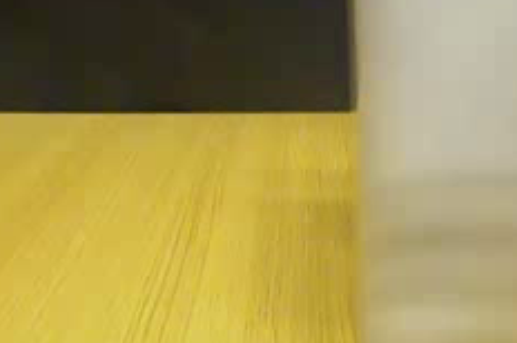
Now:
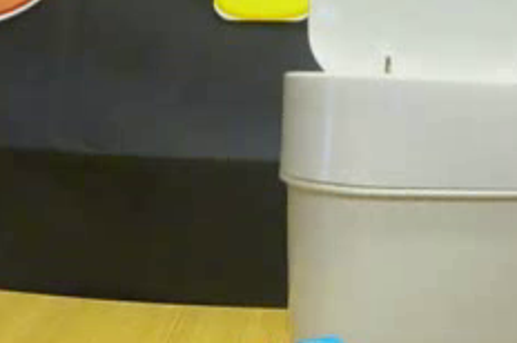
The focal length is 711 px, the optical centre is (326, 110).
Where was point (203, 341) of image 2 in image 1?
[252, 143]
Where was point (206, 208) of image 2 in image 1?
[247, 9]
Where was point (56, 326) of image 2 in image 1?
[98, 141]
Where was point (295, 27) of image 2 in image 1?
out of view
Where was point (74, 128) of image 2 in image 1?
out of view
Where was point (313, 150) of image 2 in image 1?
out of view
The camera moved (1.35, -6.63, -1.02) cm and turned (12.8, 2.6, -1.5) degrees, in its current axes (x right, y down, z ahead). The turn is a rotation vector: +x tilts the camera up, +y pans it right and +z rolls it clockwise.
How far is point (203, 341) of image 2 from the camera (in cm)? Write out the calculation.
In image 1: (252, 143)
Lens distortion: too large to triangulate
Depth by eye ≈ 60.5 cm
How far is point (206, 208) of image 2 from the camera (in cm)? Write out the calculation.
In image 1: (247, 9)
Lens distortion: too large to triangulate
Depth by eye ≈ 73.0 cm
